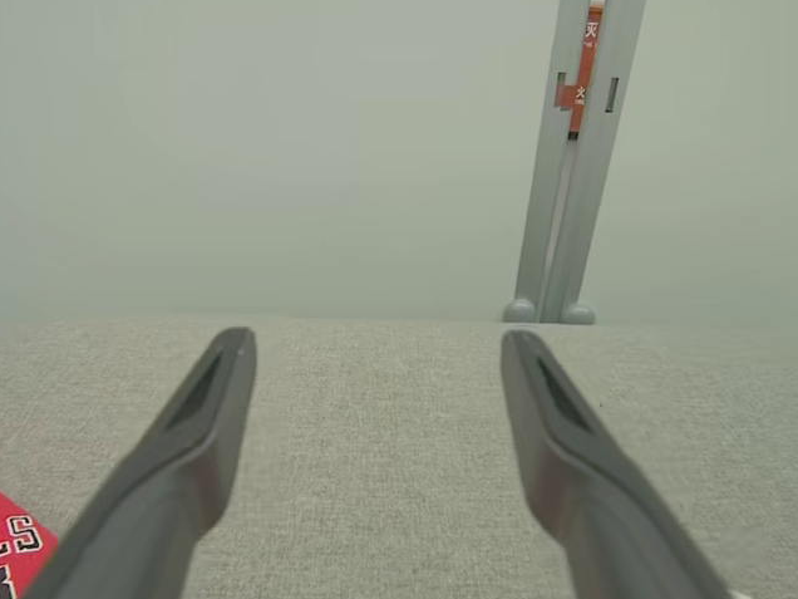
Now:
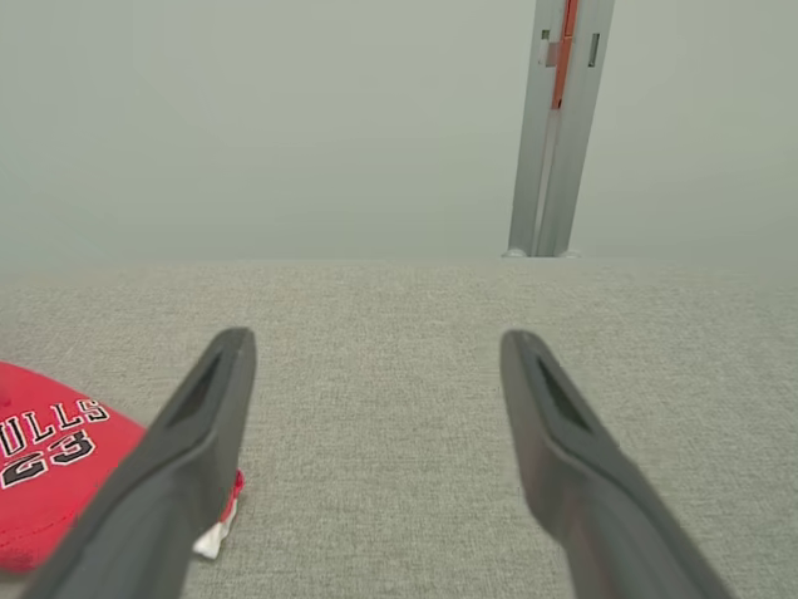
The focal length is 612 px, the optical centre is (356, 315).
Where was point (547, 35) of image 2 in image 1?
[563, 78]
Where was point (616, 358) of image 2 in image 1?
[652, 472]
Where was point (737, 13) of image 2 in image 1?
[766, 61]
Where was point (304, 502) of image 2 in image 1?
out of view
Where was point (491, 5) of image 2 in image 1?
[504, 44]
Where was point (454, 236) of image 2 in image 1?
[457, 284]
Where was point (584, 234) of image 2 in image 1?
[595, 286]
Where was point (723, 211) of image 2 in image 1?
[743, 267]
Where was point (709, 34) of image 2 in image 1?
[736, 82]
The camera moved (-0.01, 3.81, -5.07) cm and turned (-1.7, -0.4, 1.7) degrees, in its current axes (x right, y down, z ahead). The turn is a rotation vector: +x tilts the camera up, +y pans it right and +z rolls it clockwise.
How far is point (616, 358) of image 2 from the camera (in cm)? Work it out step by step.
In image 1: (652, 472)
Lens distortion: small
With the camera's turn undone = (652, 472) rotated by (1.7, 0.4, -1.7) degrees = (659, 444)
Parallax in y = 444 − 358 = 86 px
Pixels from centre = 444 − 315 = 129 px
Depth = (focal length × move down − pixels from centre × move ahead) ÷ parallax = (612 × 3.81 − 129 × (-5.07)) ÷ 86 = (2331.72 − (-654.03)) ÷ 86 = 2985.75 ÷ 86 = 34.7 cm
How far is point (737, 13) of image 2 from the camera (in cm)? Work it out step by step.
In image 1: (766, 61)
Lens distortion: too large to triangulate
Depth by eye ≈ 63.7 cm
